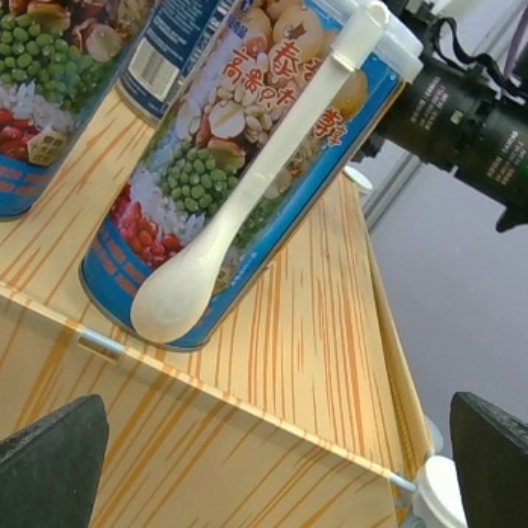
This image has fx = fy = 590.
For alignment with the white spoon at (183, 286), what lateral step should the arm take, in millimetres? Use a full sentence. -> The sideways correction needed to align the end effector with the white spoon at (183, 286) is 32 millimetres to the left.
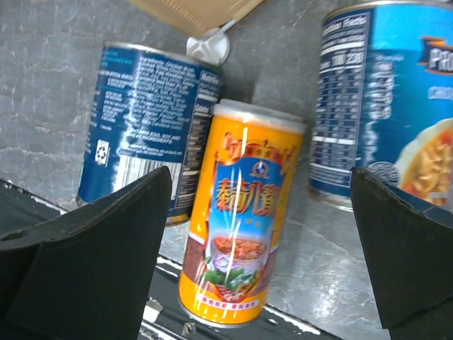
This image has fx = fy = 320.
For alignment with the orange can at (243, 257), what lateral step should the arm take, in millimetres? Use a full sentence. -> The sideways correction needed to align the end effector with the orange can at (243, 257) is 11 millimetres to the left.
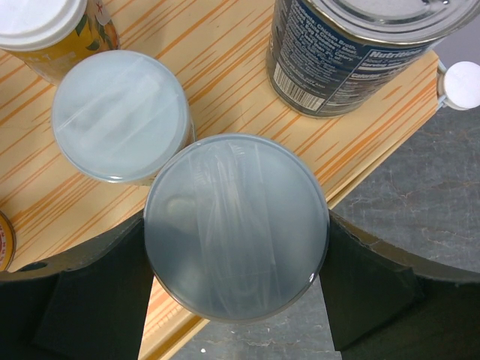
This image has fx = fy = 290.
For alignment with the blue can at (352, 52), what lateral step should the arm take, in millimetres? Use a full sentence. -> The sideways correction needed to align the end effector with the blue can at (352, 52) is 49 millimetres to the right.
